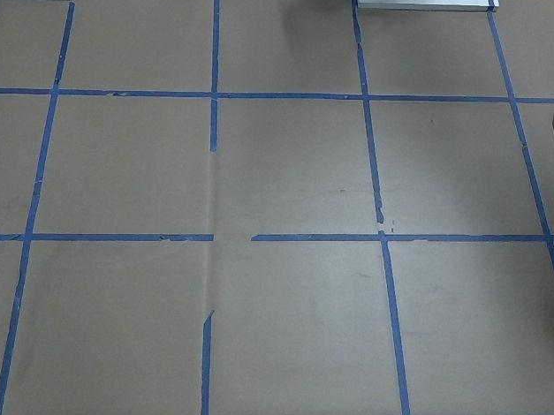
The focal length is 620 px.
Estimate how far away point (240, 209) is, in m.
0.87
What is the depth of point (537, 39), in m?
1.05
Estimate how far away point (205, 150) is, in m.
0.92
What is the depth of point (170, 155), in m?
0.91
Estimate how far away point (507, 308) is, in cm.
82.3
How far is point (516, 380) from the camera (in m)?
0.78
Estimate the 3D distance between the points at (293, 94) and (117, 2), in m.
0.35
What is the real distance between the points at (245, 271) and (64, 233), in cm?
25.3
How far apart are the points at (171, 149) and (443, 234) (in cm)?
41.2
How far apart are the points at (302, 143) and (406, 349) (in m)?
0.33
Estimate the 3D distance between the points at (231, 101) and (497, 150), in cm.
41.6
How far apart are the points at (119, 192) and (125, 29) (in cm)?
30.3
